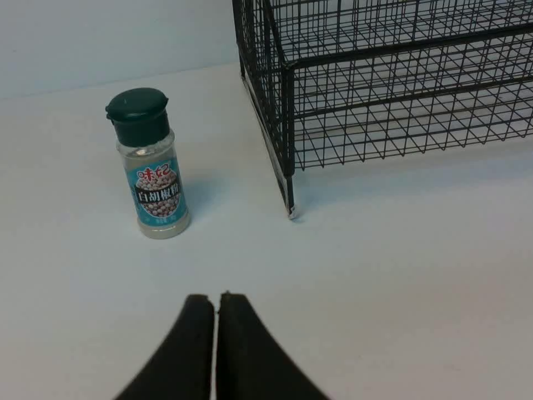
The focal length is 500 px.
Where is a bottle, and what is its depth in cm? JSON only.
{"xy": [150, 164], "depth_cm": 32.1}
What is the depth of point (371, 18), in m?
0.57
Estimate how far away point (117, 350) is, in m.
0.29
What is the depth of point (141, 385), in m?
0.07
